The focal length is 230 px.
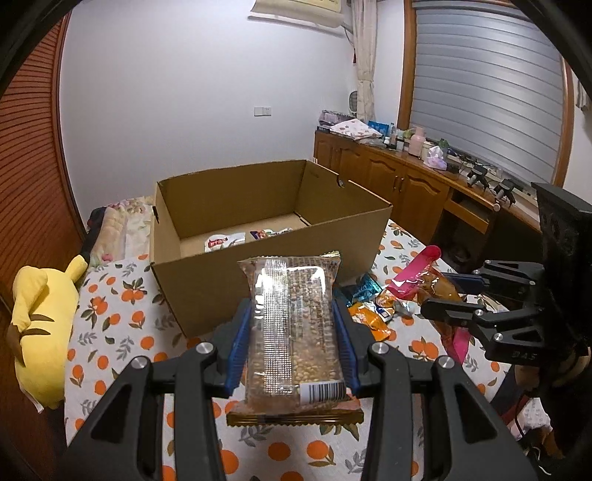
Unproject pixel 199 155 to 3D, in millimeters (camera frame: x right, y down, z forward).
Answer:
(-854, -810, 1806)

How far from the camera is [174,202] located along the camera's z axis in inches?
14.31

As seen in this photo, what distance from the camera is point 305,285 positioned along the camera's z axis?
119mm

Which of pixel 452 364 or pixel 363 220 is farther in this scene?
pixel 363 220

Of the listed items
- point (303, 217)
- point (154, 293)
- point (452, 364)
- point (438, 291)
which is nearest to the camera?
point (452, 364)

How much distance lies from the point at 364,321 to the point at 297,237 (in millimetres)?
139

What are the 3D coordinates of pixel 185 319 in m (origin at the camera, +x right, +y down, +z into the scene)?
(-0.120, 0.082, 0.222)

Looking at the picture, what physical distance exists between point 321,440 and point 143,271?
0.361 metres

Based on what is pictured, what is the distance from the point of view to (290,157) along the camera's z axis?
88.83 inches

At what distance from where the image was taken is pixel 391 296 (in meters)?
0.300

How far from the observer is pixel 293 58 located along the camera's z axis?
1621 millimetres

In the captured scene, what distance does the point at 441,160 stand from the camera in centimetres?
124.2

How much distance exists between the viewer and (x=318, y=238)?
0.825ft

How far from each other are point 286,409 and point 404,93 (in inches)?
87.16

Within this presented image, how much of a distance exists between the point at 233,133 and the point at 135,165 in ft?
3.067

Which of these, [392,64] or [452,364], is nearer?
[452,364]

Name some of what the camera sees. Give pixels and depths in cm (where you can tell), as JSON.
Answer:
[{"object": "grain bar", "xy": [294, 333], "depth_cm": 10.2}, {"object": "plain brown cardboard box", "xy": [212, 282], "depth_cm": 21.2}, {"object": "white cloth", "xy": [111, 333], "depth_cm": 22.0}, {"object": "yellow plush toy", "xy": [41, 326]}]

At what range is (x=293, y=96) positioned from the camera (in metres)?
1.870
